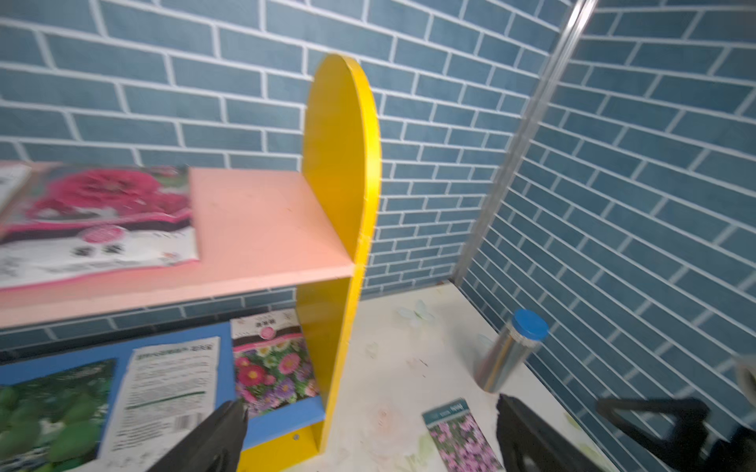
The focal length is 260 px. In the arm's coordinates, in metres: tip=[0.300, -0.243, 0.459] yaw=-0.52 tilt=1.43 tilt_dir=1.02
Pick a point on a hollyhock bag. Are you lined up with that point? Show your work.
Hollyhock bag: at (271, 358)
Spot straight below the gripper: (347, 458)
Gap right in the picture ≈ -0.096 m
Gap up in the picture ≈ 0.212 m
Picture right, in the arm's axes = (cos(yaw), sin(yaw)) = (cos(-0.52), sin(-0.52)) = (0.868, -0.497)
Picture up, in the arm's axes = (-sin(yaw), cos(yaw)) = (0.497, 0.868)
Move = gap right · picture right + gap up · picture up = -0.096 · (0.868, -0.497) + 0.212 · (0.497, 0.868) = (0.022, 0.232) m
New position = tip + move = (0.300, -0.243) + (0.022, 0.232) = (0.322, -0.011) m
Distance to move = √(0.022² + 0.232²) = 0.233 m
Lined up (within 0.02 m)? 0.233 ≥ 0.02, so no
